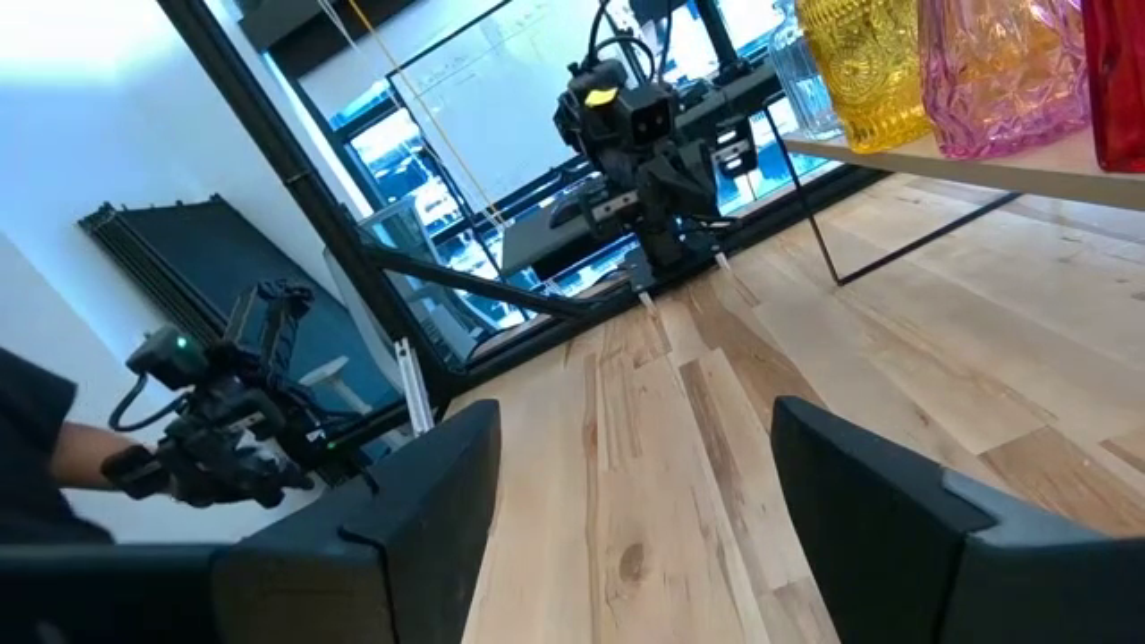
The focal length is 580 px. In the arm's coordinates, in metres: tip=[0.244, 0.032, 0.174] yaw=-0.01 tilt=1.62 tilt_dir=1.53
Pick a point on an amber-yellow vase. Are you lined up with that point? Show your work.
Amber-yellow vase: at (861, 29)
Going straight down, the gripper lands: below the picture
Error right in the picture ≈ 0.173 m
Error up in the picture ≈ 0.245 m
Picture right, in the arm's axes = (cos(yaw), sin(yaw)) = (cos(-0.01), sin(-0.01)) = (1.000, -0.010)
Picture up, in the arm's axes = (-sin(yaw), cos(yaw)) = (0.010, 1.000)
Move = error right * picture right + error up * picture up = 0.173 * (1.000, -0.010) + 0.245 * (0.010, 1.000) = (0.175, 0.243) m
Target = tip + move = (0.244, 0.032) + (0.175, 0.243) = (0.419, 0.275) m
Distance to move = sqrt(0.175^2 + 0.243^2) = 0.299 m
Lined up (within 0.02 m)? 0.299 >= 0.02, so no
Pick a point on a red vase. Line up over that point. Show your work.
Red vase: at (1119, 158)
Going straight down, the gripper lands: below the picture
Error right in the picture ≈ 0.158 m
Error up in the picture ≈ 0.089 m
Picture right, in the arm's axes = (cos(yaw), sin(yaw)) = (cos(-0.01), sin(-0.01)) = (1.000, -0.010)
Picture up, in the arm's axes = (-sin(yaw), cos(yaw)) = (0.010, 1.000)
Move = error right * picture right + error up * picture up = 0.158 * (1.000, -0.010) + 0.089 * (0.010, 1.000) = (0.159, 0.087) m
Target = tip + move = (0.244, 0.032) + (0.159, 0.087) = (0.403, 0.119) m
Distance to move = sqrt(0.159^2 + 0.087^2) = 0.181 m
Already lined up (within 0.02 m)? 0.181 >= 0.02, so no
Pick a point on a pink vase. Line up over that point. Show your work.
Pink vase: at (999, 45)
Going straight down, the gripper lands: below the picture
Error right in the picture ≈ 0.173 m
Error up in the picture ≈ 0.147 m
Picture right, in the arm's axes = (cos(yaw), sin(yaw)) = (cos(-0.01), sin(-0.01)) = (1.000, -0.010)
Picture up, in the arm's axes = (-sin(yaw), cos(yaw)) = (0.010, 1.000)
Move = error right * picture right + error up * picture up = 0.173 * (1.000, -0.010) + 0.147 * (0.010, 1.000) = (0.174, 0.145) m
Target = tip + move = (0.244, 0.032) + (0.174, 0.145) = (0.418, 0.177) m
Distance to move = sqrt(0.174^2 + 0.145^2) = 0.226 m
Already lined up (within 0.02 m)? 0.226 >= 0.02, so no
